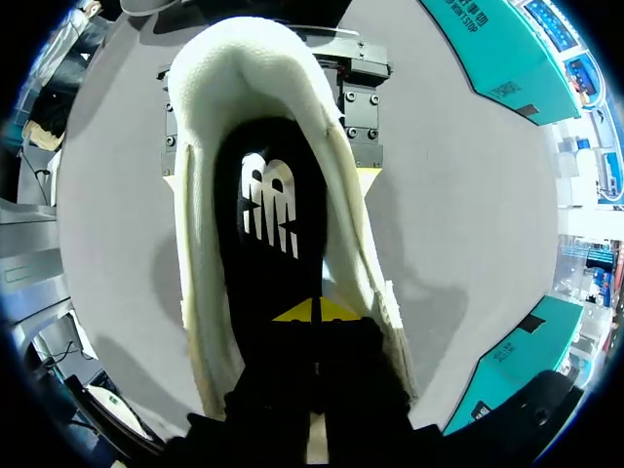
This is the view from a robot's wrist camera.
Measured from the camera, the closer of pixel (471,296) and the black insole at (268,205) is the black insole at (268,205).
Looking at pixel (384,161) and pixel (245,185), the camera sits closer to pixel (245,185).
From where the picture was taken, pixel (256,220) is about 0.11 m away.
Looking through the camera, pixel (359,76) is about 0.09 m away.
